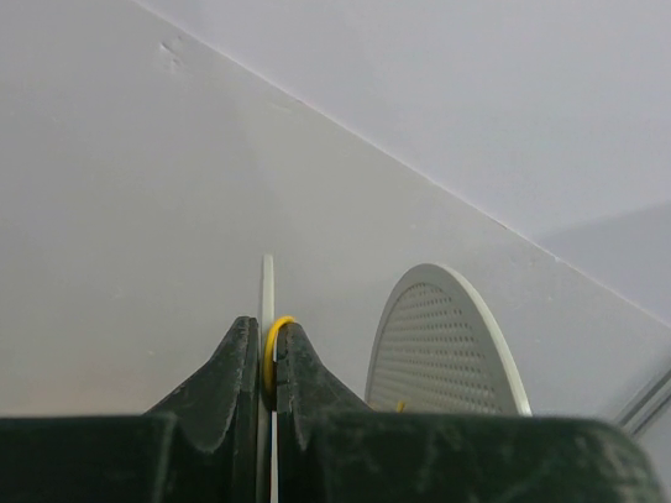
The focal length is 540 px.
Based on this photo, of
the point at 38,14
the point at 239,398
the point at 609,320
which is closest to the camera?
the point at 239,398

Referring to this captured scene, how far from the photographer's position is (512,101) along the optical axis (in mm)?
638

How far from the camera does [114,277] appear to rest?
1.936 feet

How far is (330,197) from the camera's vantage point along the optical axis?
24.56 inches

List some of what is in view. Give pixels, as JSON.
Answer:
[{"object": "yellow cables", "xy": [271, 354]}]

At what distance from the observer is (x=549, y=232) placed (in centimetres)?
71.8

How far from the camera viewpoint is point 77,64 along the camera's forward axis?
502 millimetres

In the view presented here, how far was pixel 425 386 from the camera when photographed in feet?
0.602

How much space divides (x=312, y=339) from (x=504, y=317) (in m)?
0.267

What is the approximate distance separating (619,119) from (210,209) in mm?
496

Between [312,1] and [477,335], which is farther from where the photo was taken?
[312,1]

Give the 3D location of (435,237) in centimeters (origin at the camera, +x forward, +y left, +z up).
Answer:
(67.9, -12.1, 1.6)

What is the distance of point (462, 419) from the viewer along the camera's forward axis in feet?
0.113

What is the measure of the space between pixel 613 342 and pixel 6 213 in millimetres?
821

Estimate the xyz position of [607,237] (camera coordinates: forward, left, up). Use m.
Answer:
(0.743, -0.353, 0.017)

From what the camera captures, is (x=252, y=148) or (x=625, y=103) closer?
(x=252, y=148)

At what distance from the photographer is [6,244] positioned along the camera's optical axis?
21.40 inches

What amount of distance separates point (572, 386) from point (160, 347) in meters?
0.607
